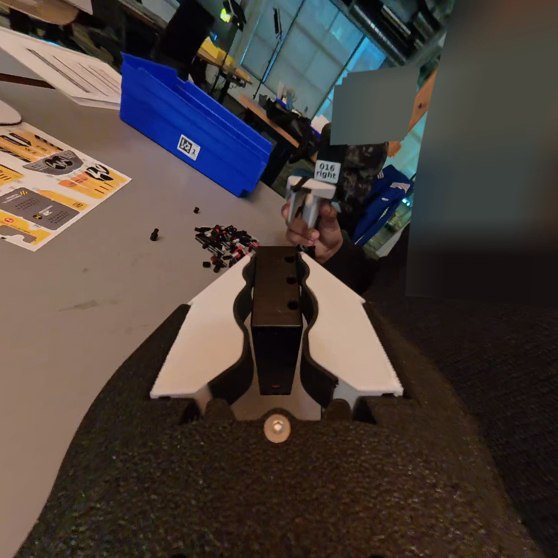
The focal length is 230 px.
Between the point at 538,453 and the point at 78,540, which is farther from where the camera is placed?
the point at 538,453

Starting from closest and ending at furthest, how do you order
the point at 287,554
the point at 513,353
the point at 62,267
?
the point at 287,554 < the point at 513,353 < the point at 62,267

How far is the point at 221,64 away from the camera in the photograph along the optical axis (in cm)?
322.0

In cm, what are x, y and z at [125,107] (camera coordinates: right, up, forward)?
(-28.6, 32.1, 43.7)

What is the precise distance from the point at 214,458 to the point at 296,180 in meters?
0.27

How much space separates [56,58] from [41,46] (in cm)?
3.4

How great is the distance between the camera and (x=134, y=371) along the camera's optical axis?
0.07 metres

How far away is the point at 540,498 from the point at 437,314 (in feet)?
0.48

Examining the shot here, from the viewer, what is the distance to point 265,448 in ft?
0.16

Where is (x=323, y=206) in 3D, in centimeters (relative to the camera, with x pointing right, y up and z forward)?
(6.2, 10.2, 32.9)

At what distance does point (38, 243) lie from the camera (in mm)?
210

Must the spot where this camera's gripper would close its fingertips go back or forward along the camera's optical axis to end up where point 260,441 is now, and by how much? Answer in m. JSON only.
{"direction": "back", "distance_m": 0.103}

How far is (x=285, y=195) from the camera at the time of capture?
3.09 m

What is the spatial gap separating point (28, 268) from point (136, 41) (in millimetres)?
2583

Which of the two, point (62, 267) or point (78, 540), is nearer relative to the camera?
point (78, 540)

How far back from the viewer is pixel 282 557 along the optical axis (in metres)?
0.04

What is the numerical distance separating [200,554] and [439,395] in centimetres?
6.2

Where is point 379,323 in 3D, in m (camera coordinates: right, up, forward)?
(0.036, -0.016, 0.084)

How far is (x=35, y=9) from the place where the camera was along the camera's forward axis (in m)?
0.24

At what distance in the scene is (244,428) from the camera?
2.04 inches

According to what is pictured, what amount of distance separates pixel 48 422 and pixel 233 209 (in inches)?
16.01

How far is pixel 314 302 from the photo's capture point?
96 millimetres

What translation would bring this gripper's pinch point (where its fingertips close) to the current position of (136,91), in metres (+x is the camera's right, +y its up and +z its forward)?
(-0.256, 0.321, 0.267)

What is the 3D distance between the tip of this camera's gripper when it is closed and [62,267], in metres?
0.20

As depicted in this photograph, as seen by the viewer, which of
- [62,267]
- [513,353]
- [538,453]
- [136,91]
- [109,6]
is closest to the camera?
[538,453]

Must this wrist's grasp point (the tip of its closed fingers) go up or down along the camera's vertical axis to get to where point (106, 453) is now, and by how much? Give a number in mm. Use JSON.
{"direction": "down", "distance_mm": 52}

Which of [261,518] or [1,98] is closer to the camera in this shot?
[261,518]
